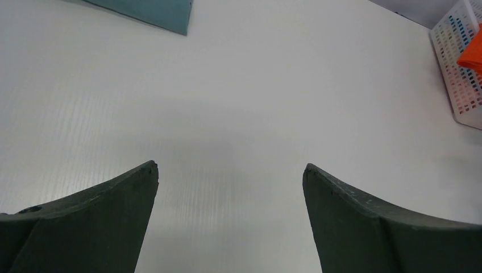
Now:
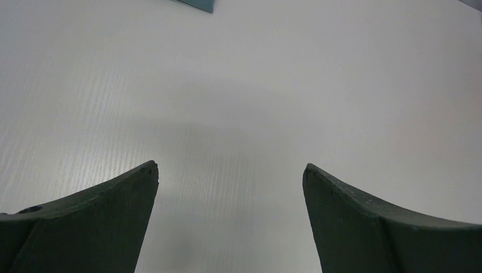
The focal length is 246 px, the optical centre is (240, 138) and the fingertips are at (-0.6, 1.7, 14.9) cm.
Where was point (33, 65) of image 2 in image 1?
[13, 89]
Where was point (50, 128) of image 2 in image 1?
[32, 148]
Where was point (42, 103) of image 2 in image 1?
[23, 125]
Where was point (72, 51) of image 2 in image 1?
[52, 75]
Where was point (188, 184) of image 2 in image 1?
[171, 194]
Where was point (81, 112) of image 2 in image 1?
[63, 131]
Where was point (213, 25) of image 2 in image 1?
[188, 48]
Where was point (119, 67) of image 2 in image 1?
[98, 89]
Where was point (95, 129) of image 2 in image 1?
[77, 148]
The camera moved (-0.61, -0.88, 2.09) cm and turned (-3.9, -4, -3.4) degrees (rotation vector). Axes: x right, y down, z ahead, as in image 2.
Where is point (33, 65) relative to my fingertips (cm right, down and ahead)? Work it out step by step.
In image 1: (13, 89)
Lens distortion: small, but the shift is too small to rely on once the turn is undone
Estimated depth ≈ 24.1 cm
Right of the camera ≈ -20.6 cm
Down from the camera ≈ -7.2 cm
From the fingertips = (right, down, depth) − fingertips = (-20.6, -7.2, 24.1) − (-0.6, 1.7, 14.9) = (-20.0, -8.9, 9.2) cm
Would closing now pinch that exact spot? no
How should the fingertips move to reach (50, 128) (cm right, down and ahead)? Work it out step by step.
In image 1: (32, 148)
Lens distortion: small
With the camera's turn undone = (32, 148) rotated by (3.9, 4, 3.4) degrees = (60, 120)
Parallax in x = 60 − 50 = 10 px
Pixels from centre = 60 − 240 = -180 px
Depth = (focal length × move right − pixels from centre × move ahead) ÷ parallax = (246 × (-0.61) − (-180) × 2.09) ÷ 10 = (-150.06 − (-376.2)) ÷ 10 = 226.14 ÷ 10 = 22.6 cm
Right of the camera = (x − centre x) × depth ÷ focal length = (50 − 240) × 22.6 ÷ 246 = -17.5 cm
Down from the camera = (y − centre y) × depth ÷ focal length = (128 − 138) × 22.6 ÷ 246 = -0.9 cm
From the fingertips = (right, down, depth) − fingertips = (-17.5, -0.9, 22.6) − (-0.6, 1.7, 14.9) = (-16.9, -2.6, 7.7) cm
Would closing now pinch that exact spot? no
